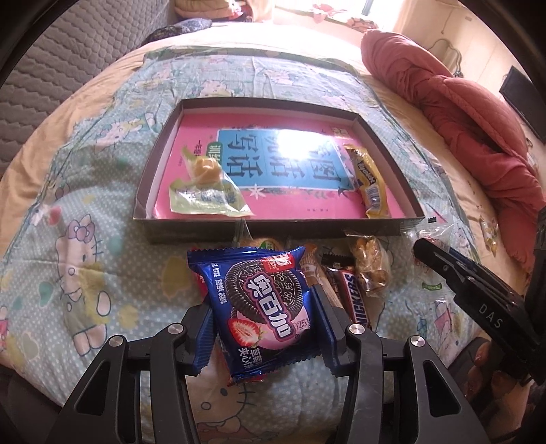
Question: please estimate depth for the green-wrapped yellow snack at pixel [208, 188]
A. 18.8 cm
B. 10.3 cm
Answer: A. 18.8 cm

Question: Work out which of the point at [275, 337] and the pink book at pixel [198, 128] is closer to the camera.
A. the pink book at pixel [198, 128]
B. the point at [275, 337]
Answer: B. the point at [275, 337]

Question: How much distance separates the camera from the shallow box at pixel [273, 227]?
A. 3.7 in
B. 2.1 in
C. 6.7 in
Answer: C. 6.7 in

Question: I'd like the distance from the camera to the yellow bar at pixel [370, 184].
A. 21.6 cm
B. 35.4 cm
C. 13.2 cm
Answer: A. 21.6 cm

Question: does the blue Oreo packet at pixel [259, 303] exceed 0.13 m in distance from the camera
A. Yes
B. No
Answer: B. No

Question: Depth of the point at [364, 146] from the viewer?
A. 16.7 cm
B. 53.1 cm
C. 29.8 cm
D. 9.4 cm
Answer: C. 29.8 cm

